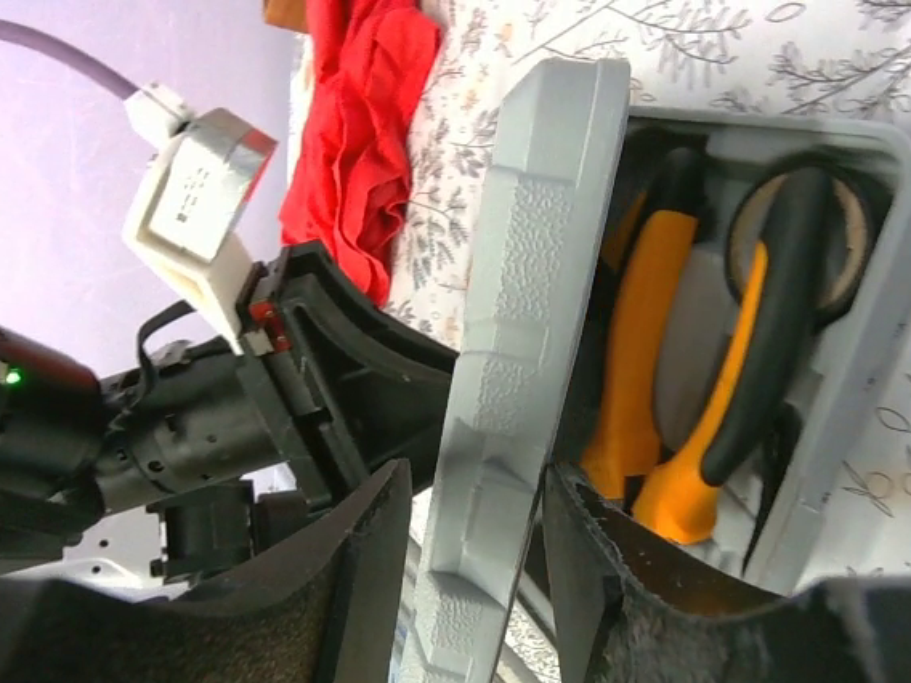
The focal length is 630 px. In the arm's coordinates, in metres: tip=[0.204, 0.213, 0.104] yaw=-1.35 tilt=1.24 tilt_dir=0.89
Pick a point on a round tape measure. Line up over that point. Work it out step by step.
Round tape measure: at (858, 241)
Going straight down, the gripper lands at: (475, 470)
Gap right in the picture ≈ 0.043 m
Gap up in the picture ≈ 0.054 m
Picture right, in the arm's axes = (cos(yaw), sin(yaw)) = (cos(-1.35), sin(-1.35)) = (0.219, -0.976)
Picture up, in the arm's axes = (-sin(yaw), cos(yaw)) = (0.976, 0.219)
Move = gap right * picture right + gap up * picture up = 0.043 * (0.219, -0.976) + 0.054 * (0.976, 0.219) = (0.062, -0.030) m
Goal = tip + move = (0.204, 0.213) + (0.062, -0.030) = (0.266, 0.183) m
Distance to move = sqrt(0.062^2 + (-0.030)^2) = 0.069 m
Lined up to begin with (within 0.02 m)? 0.069 >= 0.02, so no
